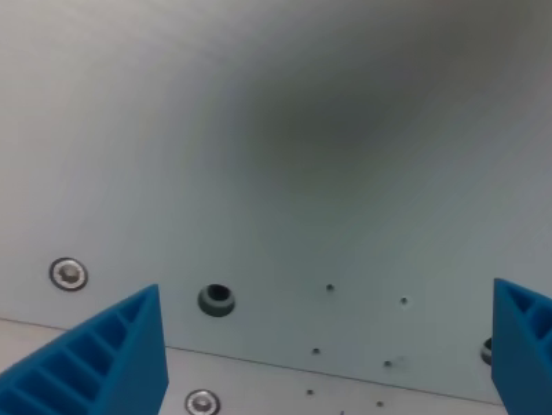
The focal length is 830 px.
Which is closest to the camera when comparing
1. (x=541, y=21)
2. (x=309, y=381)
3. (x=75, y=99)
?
(x=541, y=21)

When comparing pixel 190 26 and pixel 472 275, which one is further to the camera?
pixel 472 275

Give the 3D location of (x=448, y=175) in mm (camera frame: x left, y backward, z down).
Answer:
(-77, -372, -14)

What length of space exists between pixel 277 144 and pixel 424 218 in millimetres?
76

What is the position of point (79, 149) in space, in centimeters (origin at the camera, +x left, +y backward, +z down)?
(8.6, -37.6, -2.5)

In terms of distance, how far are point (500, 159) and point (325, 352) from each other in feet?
0.413

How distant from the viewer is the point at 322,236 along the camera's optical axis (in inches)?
15.18

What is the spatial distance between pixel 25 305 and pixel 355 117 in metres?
0.182

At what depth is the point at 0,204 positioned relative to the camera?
1.274 ft

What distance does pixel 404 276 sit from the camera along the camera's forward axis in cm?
39.1

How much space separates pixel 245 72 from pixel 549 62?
12.8 cm

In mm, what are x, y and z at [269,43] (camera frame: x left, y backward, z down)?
(3, -355, -68)

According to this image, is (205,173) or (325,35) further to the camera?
(205,173)

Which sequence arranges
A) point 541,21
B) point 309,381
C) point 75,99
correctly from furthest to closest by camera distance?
1. point 309,381
2. point 75,99
3. point 541,21

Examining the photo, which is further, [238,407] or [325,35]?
[238,407]

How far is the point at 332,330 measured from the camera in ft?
1.323

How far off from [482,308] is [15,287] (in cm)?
22.2

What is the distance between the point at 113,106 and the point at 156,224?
5.6cm

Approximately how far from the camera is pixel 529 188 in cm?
37.2

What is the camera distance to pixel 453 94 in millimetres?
358

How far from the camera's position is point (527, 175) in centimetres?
37.0

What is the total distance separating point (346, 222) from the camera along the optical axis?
382 millimetres

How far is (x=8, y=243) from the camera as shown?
0.395 meters
